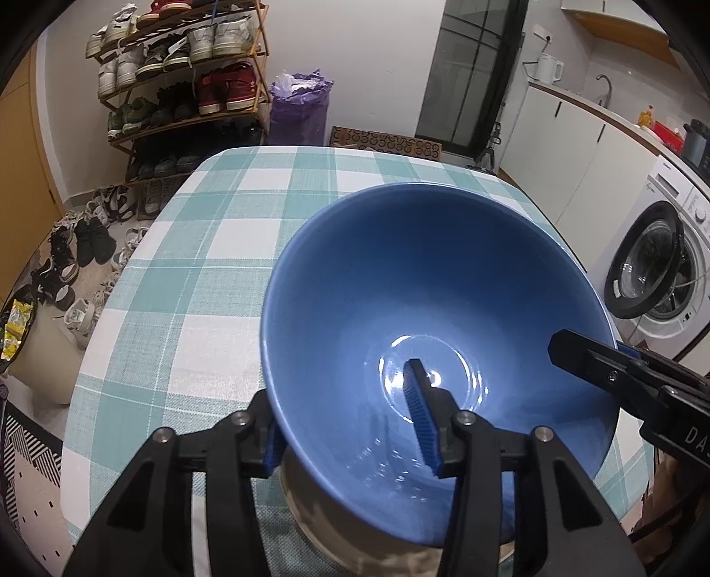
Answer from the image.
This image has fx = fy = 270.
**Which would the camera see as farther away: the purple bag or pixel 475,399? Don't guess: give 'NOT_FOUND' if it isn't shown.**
purple bag

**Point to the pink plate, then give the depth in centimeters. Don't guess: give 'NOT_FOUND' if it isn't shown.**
NOT_FOUND

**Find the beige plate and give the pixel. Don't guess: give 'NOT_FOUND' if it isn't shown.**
320,524

